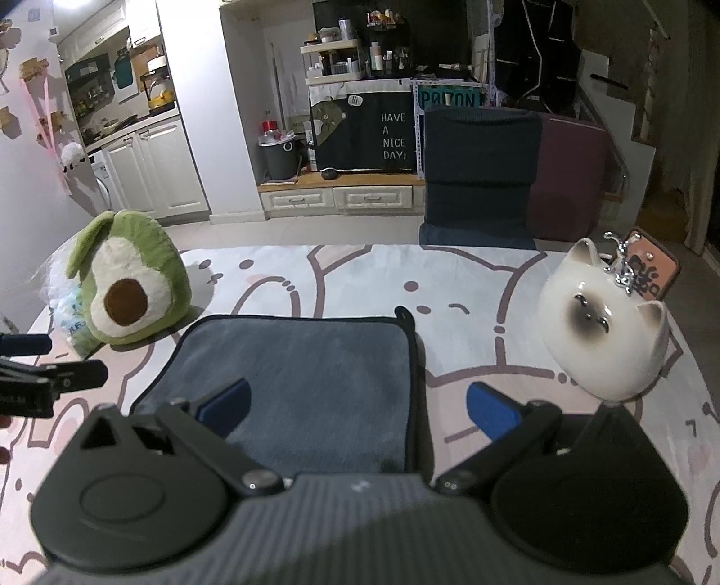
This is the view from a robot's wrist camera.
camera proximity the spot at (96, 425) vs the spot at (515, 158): spot at (96, 425)
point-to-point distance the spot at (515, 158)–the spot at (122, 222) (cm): 105.1
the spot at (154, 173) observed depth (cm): 202.0
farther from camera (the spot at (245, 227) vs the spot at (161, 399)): spot at (245, 227)
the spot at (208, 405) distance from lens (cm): 10.0
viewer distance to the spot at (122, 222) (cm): 37.1
